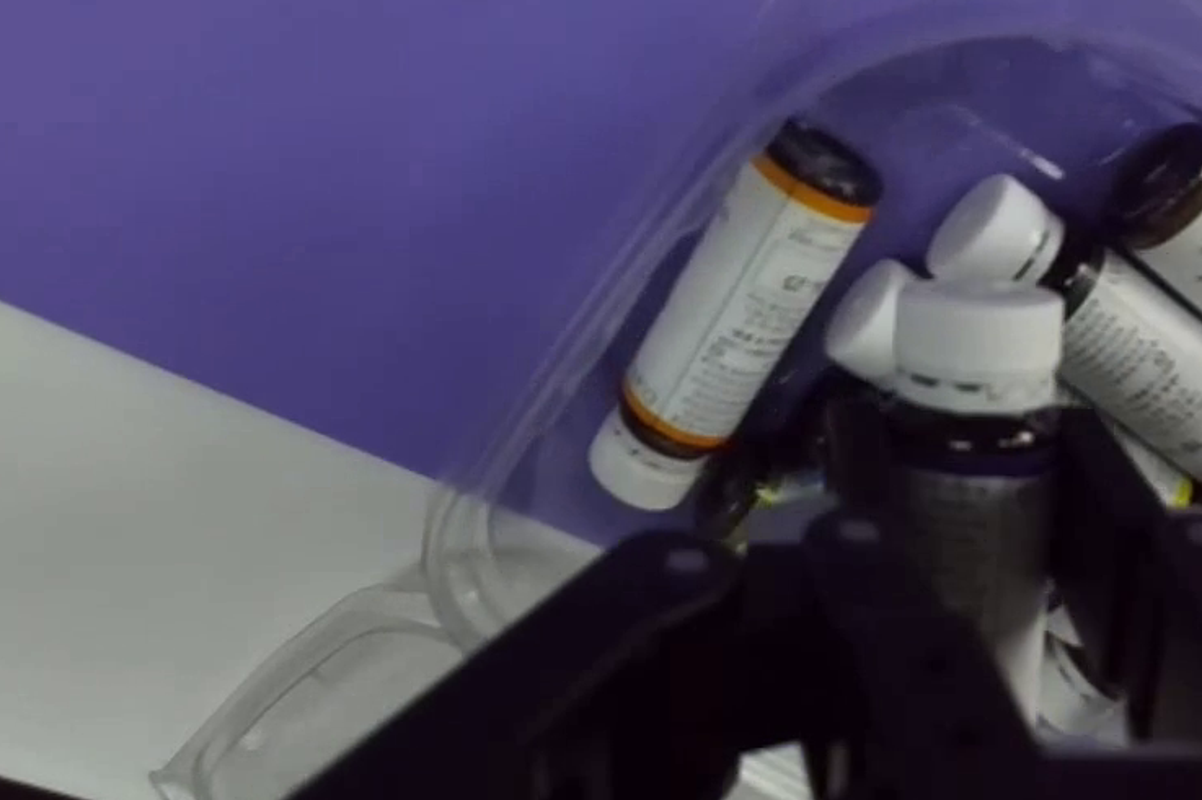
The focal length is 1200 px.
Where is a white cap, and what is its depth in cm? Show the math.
Pixel: (998, 232)
Edge pixels: (953, 211), (1037, 278)
Size in the image = sqrt((1037 - 953)^2 + (278 - 211)^2) = 107 px
Actual size: about 2.0 cm
Depth = focal length * actual size / size in the image = 1200 * 2.0 / 107 = 22.4 cm
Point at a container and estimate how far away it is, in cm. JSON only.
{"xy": [998, 31], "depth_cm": 21.0}
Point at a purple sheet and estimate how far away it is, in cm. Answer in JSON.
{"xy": [222, 39], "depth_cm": 21.7}
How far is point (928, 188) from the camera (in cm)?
22.5
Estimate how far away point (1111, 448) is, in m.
0.153
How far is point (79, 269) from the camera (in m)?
0.241
